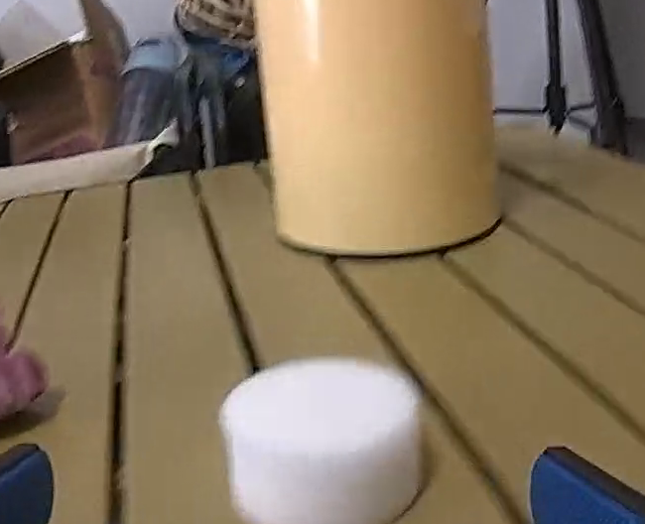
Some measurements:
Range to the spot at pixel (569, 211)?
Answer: 468 mm
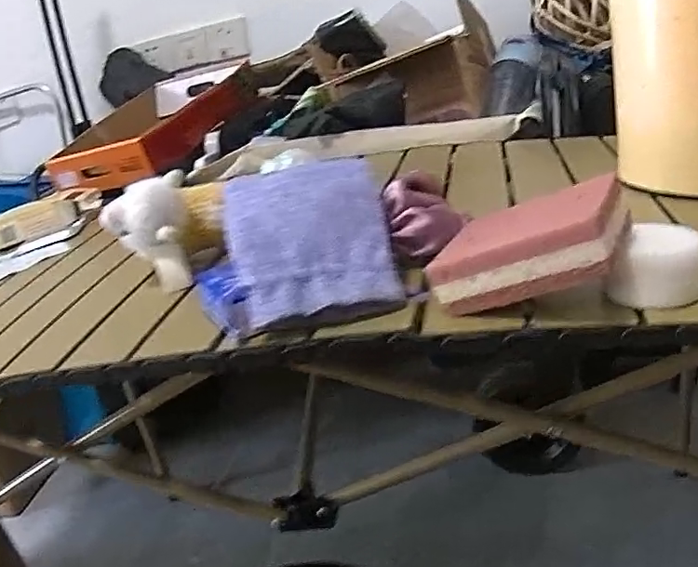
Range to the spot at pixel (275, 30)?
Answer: 1389 mm
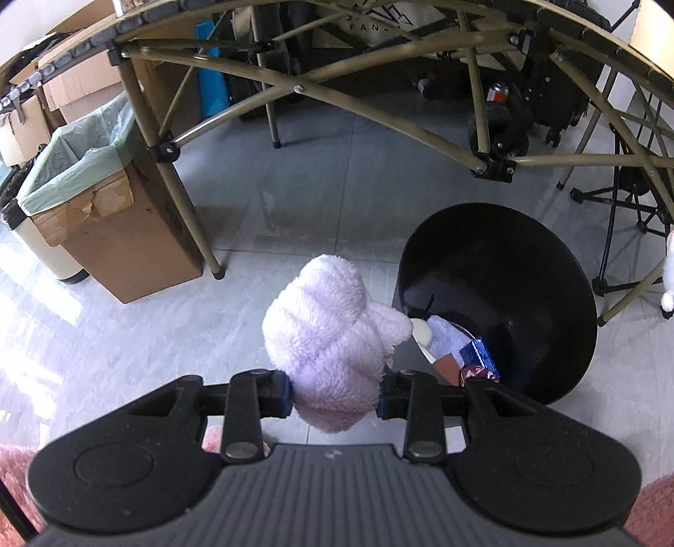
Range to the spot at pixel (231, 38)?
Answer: 620 mm
